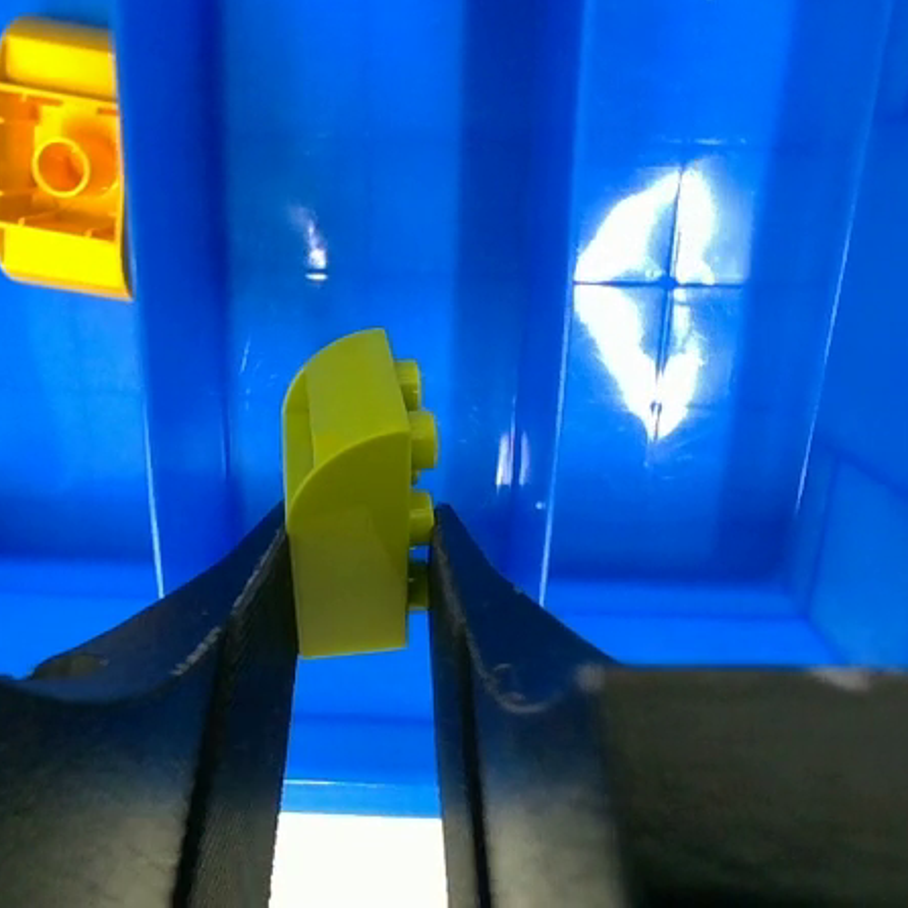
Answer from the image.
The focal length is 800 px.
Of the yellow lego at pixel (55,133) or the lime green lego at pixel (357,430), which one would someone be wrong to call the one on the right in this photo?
The yellow lego
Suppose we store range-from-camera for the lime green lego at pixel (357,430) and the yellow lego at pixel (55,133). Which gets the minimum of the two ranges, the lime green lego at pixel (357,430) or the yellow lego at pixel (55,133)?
The lime green lego
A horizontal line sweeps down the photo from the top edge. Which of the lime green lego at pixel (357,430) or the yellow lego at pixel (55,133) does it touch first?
The yellow lego
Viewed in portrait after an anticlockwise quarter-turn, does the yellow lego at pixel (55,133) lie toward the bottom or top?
Bottom
